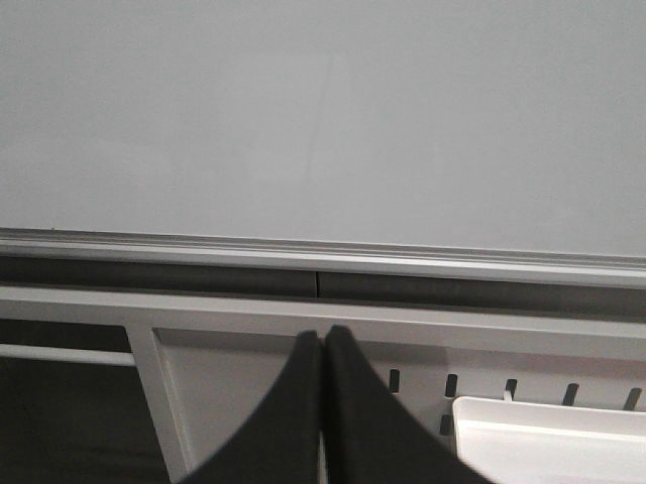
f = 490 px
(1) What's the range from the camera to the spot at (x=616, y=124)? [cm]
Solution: 24.2 centimeters
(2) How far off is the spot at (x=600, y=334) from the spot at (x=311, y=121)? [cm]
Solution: 21.6 centimeters
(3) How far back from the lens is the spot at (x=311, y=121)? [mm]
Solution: 259 millimeters
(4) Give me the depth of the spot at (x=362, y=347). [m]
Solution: 0.342 meters
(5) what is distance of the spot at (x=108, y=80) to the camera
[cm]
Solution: 26.2 centimeters
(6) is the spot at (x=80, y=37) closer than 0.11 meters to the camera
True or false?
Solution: false
